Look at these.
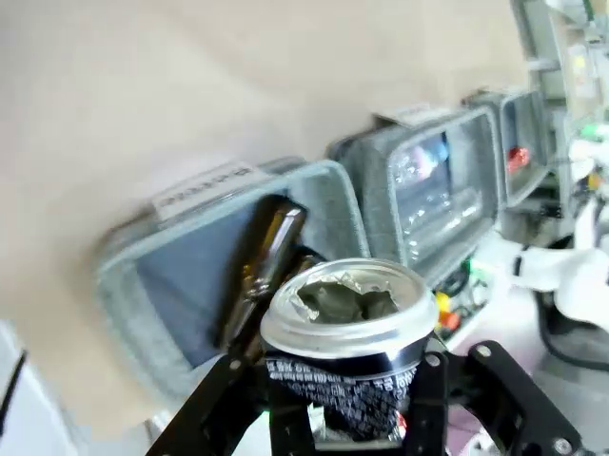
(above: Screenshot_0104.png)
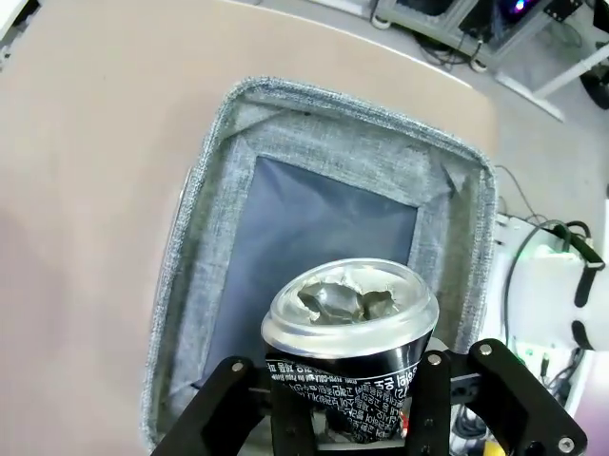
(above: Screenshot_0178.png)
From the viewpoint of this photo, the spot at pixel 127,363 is twenty-seven centimetres away.
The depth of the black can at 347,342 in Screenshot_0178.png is nine centimetres.
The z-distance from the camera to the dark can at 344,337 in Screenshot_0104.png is nine centimetres.
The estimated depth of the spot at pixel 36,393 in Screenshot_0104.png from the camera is twenty-nine centimetres.
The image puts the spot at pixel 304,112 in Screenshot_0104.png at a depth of forty-three centimetres.
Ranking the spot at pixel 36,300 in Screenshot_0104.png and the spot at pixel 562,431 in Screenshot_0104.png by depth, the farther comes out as the spot at pixel 36,300 in Screenshot_0104.png.
